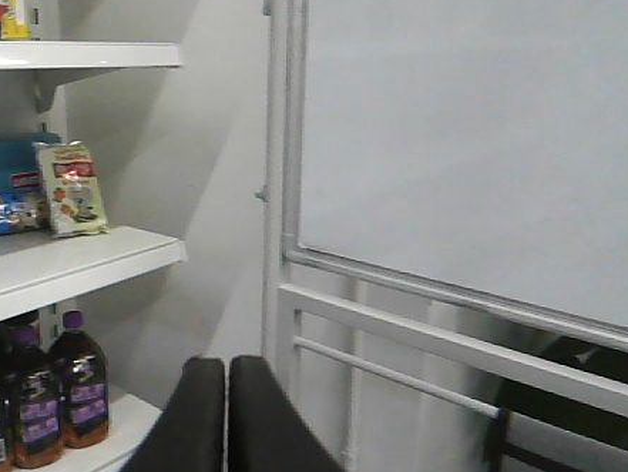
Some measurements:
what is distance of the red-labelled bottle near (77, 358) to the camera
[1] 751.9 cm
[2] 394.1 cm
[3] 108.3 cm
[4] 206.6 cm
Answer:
3
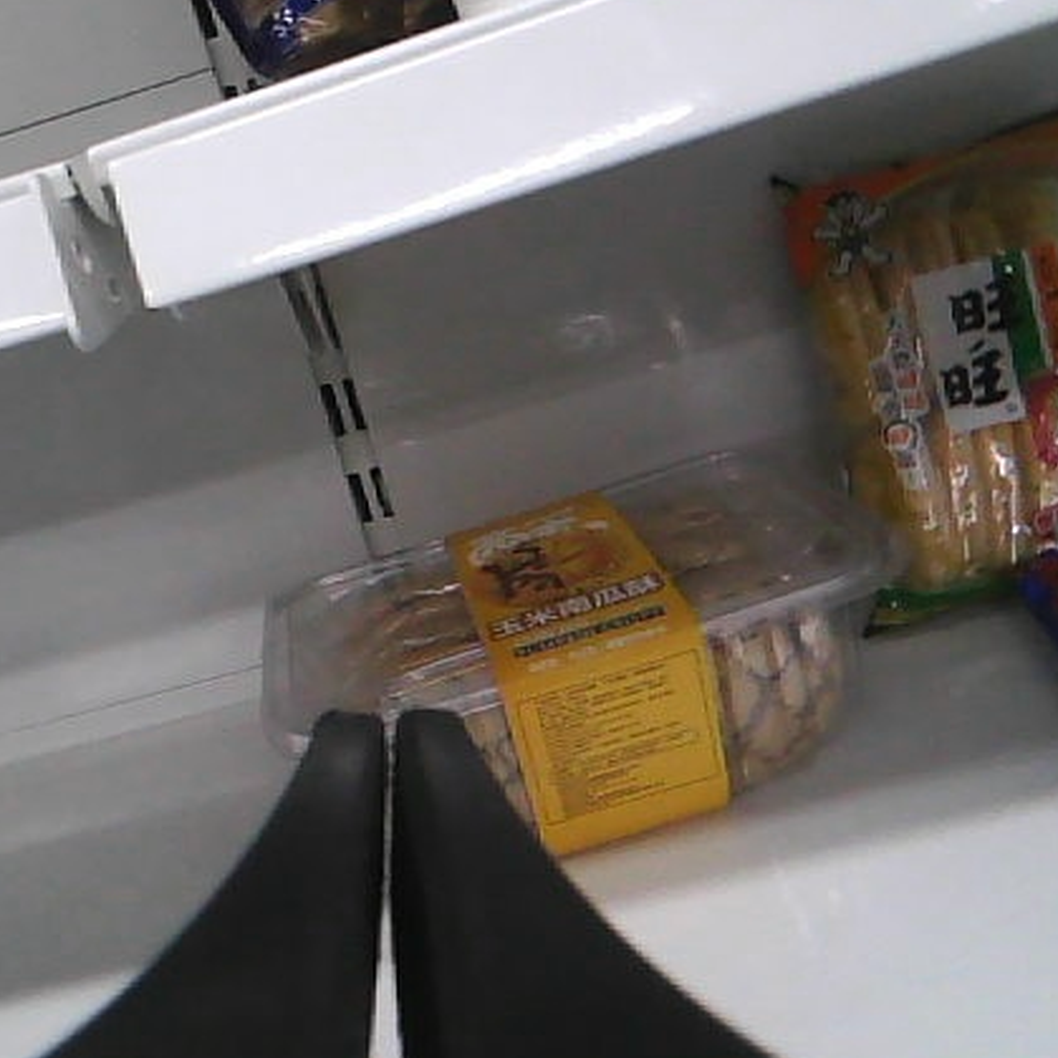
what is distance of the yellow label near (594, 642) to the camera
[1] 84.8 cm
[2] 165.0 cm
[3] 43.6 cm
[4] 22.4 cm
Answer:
3
